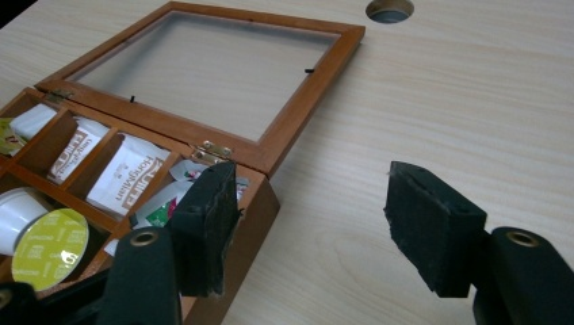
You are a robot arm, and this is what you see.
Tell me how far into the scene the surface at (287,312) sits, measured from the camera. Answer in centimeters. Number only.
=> 18.6
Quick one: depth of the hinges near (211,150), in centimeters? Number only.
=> 19.6
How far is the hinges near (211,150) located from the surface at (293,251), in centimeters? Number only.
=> 8.8
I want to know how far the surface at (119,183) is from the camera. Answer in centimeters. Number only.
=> 20.7
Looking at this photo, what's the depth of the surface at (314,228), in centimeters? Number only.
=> 21.0
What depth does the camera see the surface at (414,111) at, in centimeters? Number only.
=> 24.5
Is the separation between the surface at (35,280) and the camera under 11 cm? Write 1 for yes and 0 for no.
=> 0
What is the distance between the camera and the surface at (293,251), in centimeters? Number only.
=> 20.4
